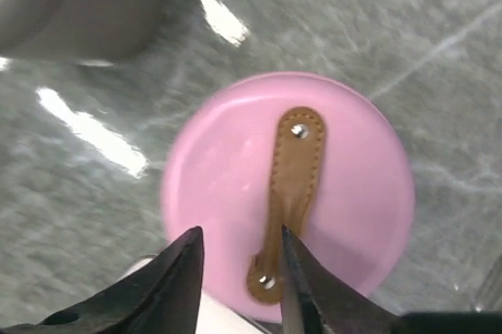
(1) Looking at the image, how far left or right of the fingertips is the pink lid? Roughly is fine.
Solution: 1cm to the left
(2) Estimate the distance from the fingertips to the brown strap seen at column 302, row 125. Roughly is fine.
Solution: 5cm
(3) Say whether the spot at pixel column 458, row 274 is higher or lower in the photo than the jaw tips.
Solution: lower
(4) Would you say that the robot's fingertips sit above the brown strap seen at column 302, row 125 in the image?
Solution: no
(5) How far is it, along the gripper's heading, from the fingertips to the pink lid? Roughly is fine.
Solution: 3cm
